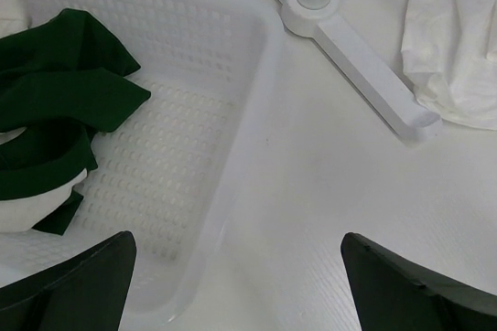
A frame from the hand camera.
The fingertips would come level with the fabric near 469,49 after a forward move of 27.2 centimetres.
Centering the tool tip on the fabric near 469,49 calls for a sideways translation of 23.1 centimetres to the right.
The lateral shift required before the jaws line up with the white basket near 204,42 is 3.8 centimetres to the left.
Moving straight along its axis, the tool tip reaches the level of the white basket after 23.7 centimetres.
